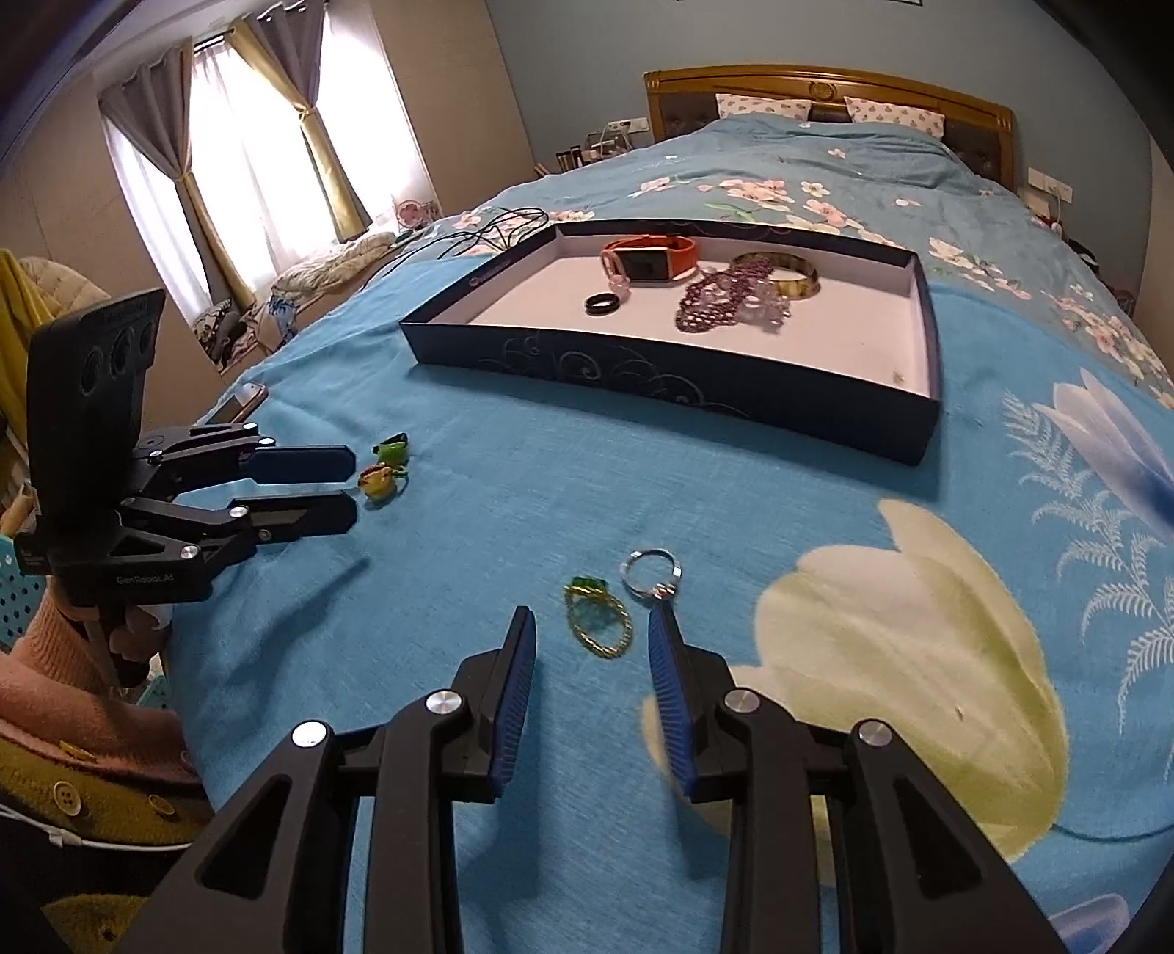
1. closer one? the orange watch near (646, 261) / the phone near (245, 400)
The orange watch, I think.
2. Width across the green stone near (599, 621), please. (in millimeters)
Close to 18 millimeters.
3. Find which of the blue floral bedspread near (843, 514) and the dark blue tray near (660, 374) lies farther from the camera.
The farther one is the dark blue tray.
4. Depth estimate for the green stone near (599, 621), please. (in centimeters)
It's about 13.5 centimeters away.
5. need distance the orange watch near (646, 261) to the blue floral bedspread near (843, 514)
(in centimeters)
That's roughly 22.0 centimeters.
